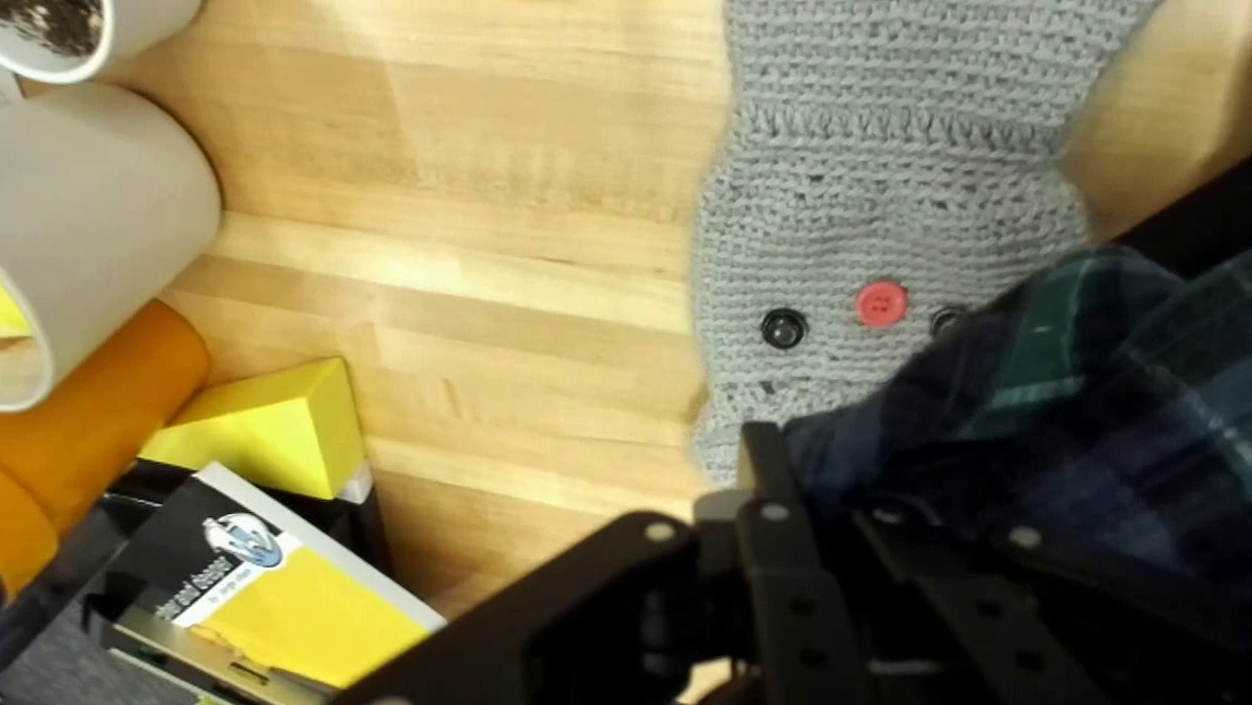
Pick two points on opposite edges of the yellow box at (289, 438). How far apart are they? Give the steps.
Physical size ≈ 10.7 cm
Edges: (177, 466), (358, 422)
Size in the image = √((358 − 177)² + (466 − 422)²) = 186 px
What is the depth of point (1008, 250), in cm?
28.1
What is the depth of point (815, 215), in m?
0.293
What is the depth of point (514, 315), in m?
0.372
